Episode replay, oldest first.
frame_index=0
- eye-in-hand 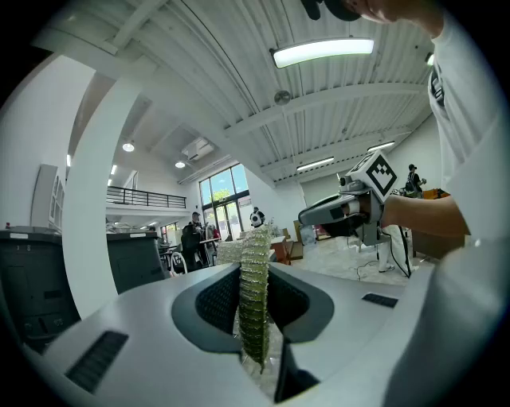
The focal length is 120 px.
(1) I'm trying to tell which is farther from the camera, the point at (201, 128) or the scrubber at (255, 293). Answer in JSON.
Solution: {"estimate": "point at (201, 128)"}
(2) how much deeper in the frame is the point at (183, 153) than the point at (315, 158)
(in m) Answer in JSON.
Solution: {"estimate_m": 1.91}
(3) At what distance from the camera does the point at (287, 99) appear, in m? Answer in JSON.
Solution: {"estimate_m": 1.11}
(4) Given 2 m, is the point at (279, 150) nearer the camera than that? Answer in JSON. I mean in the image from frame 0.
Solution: {"estimate": false}
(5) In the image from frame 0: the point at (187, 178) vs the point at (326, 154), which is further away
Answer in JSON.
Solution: {"estimate": "point at (187, 178)"}
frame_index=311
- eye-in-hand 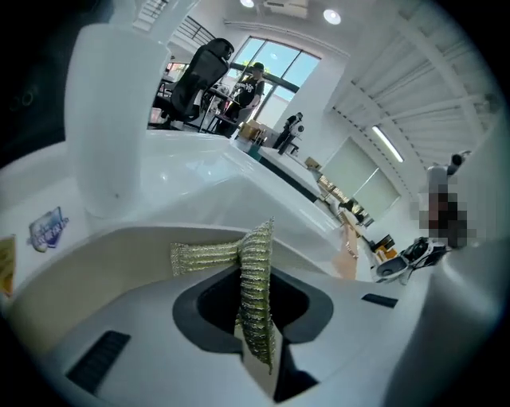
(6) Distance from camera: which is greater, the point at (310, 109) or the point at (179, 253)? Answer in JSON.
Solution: {"estimate": "point at (310, 109)"}
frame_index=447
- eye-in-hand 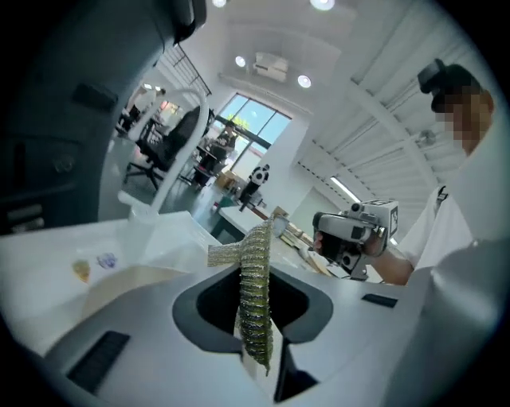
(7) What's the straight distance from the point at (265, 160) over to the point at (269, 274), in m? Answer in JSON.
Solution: {"estimate_m": 4.95}
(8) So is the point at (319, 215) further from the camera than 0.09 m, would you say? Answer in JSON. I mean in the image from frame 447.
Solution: {"estimate": true}
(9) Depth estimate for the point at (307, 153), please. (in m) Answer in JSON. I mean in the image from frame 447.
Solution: {"estimate_m": 3.40}
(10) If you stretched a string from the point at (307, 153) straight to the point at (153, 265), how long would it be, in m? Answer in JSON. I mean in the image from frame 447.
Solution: {"estimate_m": 4.10}
